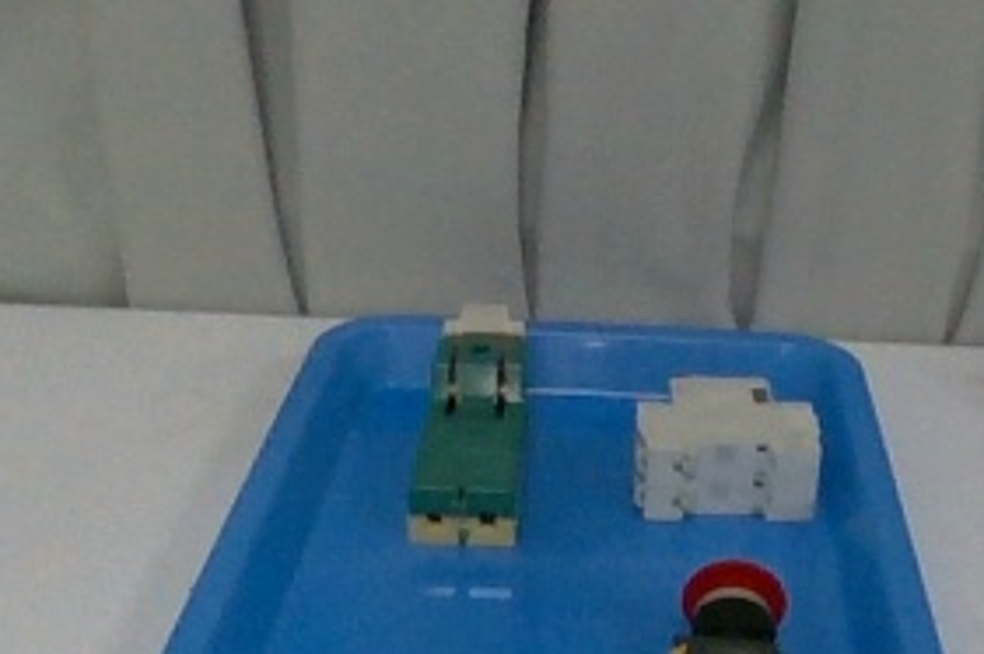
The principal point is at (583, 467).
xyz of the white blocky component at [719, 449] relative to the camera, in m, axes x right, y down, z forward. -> (0.056, -0.008, 0.582)
